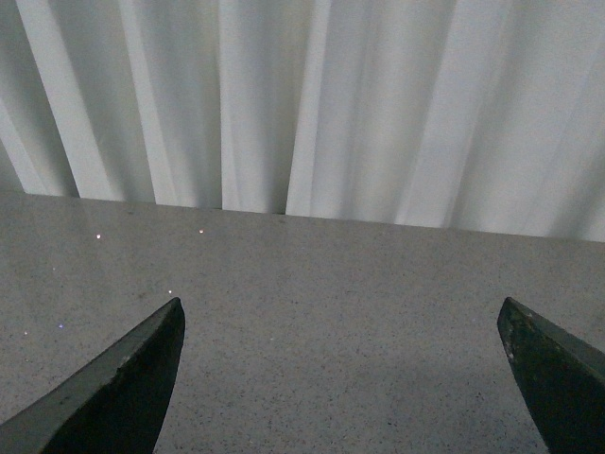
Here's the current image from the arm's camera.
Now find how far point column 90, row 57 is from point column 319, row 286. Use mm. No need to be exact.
500 mm
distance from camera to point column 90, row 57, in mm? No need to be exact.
583 mm
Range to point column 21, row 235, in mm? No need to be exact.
623 mm
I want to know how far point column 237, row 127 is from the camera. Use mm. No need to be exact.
599 mm
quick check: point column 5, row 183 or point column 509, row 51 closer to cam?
point column 509, row 51
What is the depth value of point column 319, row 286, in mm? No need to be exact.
527 mm
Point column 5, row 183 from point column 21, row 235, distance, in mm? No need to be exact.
217 mm
